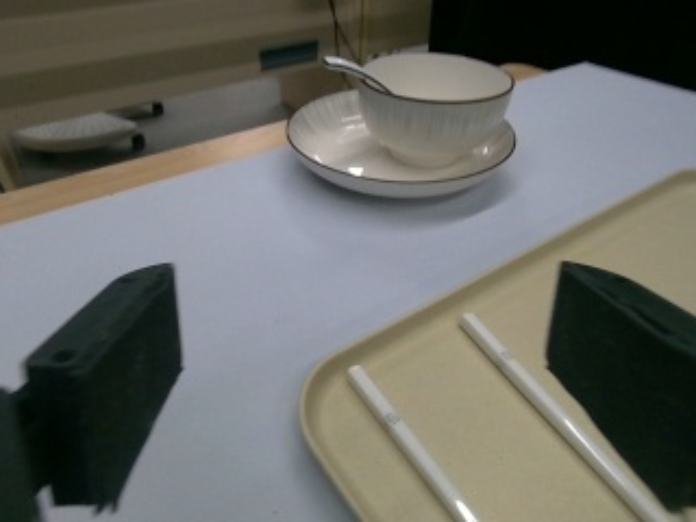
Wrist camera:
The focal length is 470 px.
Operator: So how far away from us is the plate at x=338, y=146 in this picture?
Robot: Roughly 40.2 centimetres.
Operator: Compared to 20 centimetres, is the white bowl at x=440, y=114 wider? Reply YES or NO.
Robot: NO.
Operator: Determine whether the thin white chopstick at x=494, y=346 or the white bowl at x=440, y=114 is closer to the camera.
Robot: I'd say the thin white chopstick.
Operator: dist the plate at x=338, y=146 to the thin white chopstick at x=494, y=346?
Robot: Around 23.1 centimetres.
